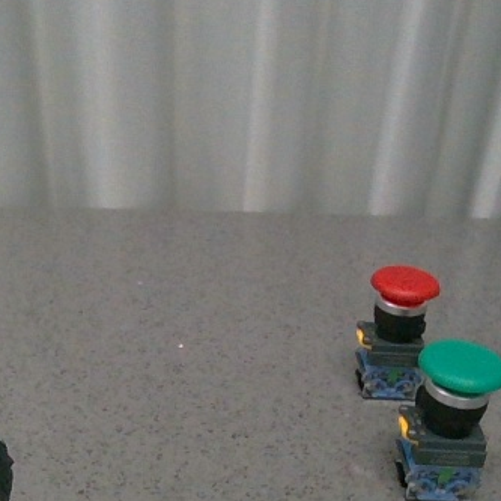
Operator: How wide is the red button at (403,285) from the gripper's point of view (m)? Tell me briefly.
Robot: About 0.037 m, judging by the image.
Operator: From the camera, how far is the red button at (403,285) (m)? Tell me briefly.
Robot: I'd say 0.340 m.
